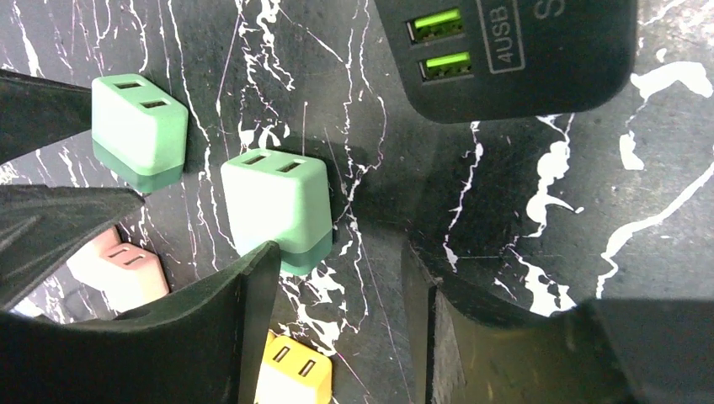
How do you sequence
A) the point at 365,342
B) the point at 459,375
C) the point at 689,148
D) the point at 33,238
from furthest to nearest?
the point at 365,342 → the point at 33,238 → the point at 689,148 → the point at 459,375

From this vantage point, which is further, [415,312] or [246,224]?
[246,224]

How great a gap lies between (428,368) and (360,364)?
0.123 metres

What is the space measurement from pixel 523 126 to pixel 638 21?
0.037m

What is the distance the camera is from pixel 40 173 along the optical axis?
0.294 m

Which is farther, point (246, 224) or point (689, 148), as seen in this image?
point (246, 224)

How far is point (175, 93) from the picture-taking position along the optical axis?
0.180m

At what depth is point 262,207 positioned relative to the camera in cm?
14.5

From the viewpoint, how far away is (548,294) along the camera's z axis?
0.133 metres

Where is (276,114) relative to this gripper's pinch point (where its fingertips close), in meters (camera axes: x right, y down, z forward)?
(-0.027, -0.057, 0.007)

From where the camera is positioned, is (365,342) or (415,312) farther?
(365,342)

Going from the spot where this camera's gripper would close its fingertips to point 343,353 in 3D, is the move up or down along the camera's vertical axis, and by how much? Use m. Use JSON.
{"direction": "down", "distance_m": 0.066}

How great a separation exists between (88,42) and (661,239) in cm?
27.1

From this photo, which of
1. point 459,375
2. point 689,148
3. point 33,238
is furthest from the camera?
point 33,238

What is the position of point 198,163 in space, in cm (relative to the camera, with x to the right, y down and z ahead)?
(-8.6, -2.3, 19.5)

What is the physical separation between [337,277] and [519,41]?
0.136 m

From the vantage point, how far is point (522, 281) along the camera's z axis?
5.35 inches

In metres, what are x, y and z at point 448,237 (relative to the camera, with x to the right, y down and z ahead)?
(0.035, 0.012, 0.143)

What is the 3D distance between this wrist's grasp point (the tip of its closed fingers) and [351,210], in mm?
19

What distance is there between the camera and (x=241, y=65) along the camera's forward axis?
0.154 m

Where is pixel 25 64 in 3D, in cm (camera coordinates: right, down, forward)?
(-21.6, -9.2, 23.5)

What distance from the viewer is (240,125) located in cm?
16.9

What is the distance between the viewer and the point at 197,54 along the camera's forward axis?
0.535 ft

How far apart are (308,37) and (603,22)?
0.099 meters

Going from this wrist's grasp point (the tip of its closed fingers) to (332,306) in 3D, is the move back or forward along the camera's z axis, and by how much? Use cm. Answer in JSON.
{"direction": "forward", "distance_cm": 4.4}

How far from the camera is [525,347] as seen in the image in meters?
0.046
